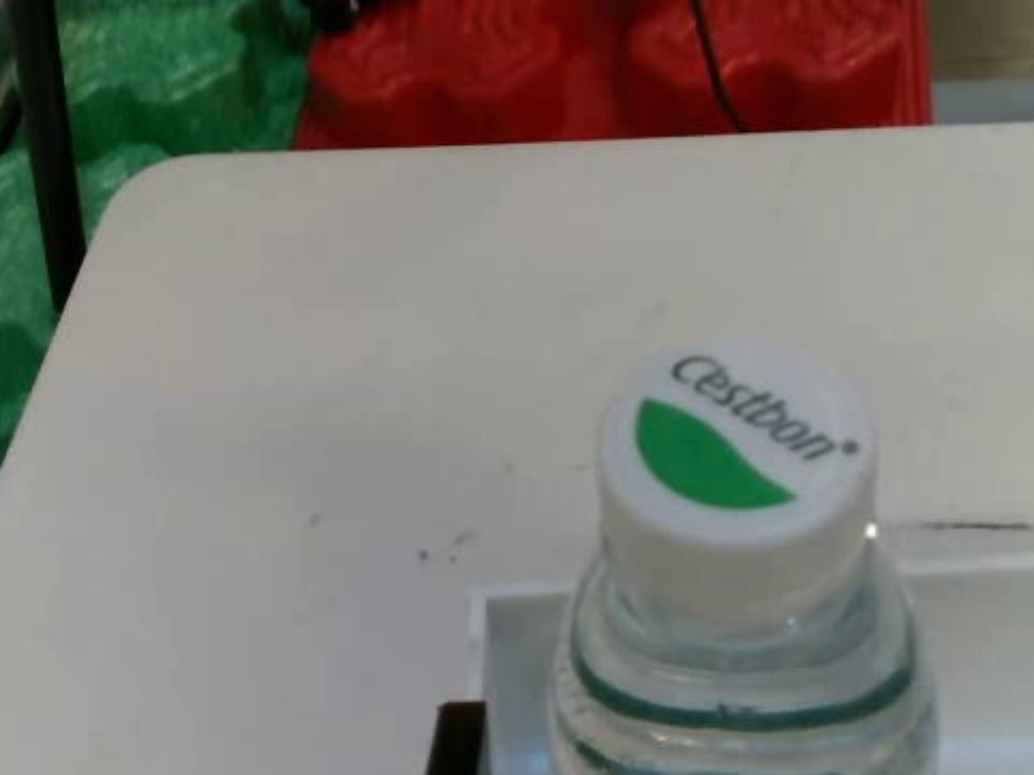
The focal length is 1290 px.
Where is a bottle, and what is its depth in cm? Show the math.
Position in the image: (746, 728)
Edges: (559, 644), (921, 644)
Span in pixels = 921 - 559 = 362 px
Actual span ≈ 5.1 cm
Distance = focal length · actual span / span in pixels = 1290 · 5.1 / 362 = 18.2 cm
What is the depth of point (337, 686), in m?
0.355
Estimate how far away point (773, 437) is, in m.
0.146
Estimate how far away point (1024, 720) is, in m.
0.312
